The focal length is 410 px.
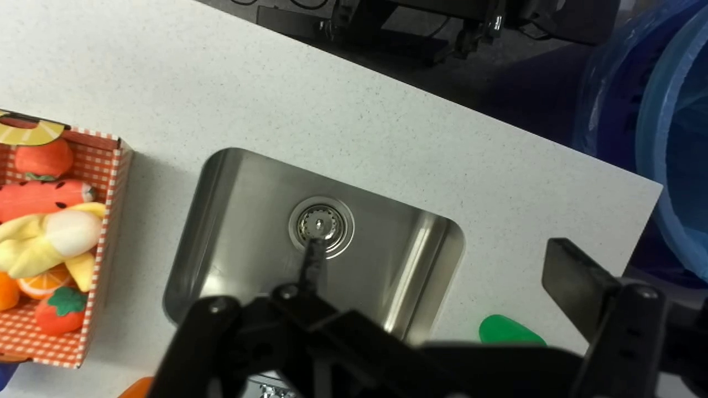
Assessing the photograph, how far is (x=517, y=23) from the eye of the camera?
54.6cm

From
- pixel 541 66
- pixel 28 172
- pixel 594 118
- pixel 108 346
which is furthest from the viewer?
pixel 541 66

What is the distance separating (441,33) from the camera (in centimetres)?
125.1

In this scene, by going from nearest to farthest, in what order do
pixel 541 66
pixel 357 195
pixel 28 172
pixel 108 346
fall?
pixel 28 172 < pixel 108 346 < pixel 357 195 < pixel 541 66

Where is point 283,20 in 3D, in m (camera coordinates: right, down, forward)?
(-0.197, -0.494, 1.109)

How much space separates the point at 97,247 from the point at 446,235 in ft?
1.65

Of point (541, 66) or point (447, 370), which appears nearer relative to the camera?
point (447, 370)

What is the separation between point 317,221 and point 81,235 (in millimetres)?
363

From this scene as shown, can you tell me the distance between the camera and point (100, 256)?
1.428 ft

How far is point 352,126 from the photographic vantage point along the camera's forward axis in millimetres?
537

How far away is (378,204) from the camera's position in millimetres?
722

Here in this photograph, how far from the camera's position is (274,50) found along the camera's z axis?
20.03 inches

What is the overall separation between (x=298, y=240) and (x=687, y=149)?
855mm

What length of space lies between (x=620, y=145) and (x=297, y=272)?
2.194 ft

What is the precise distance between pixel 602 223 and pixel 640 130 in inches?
8.42

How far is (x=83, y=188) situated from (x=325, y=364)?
49.3 centimetres

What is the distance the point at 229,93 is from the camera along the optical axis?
20.19 inches

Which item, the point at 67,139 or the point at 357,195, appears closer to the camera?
the point at 67,139

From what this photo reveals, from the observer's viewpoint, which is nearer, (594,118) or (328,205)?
(328,205)

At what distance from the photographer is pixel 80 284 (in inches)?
18.23

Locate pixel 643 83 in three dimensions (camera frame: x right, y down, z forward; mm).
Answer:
(551, -226, 778)

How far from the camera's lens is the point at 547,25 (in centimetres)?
54.0

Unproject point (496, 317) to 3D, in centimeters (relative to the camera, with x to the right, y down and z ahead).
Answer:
(20.9, 17.2, 60.1)
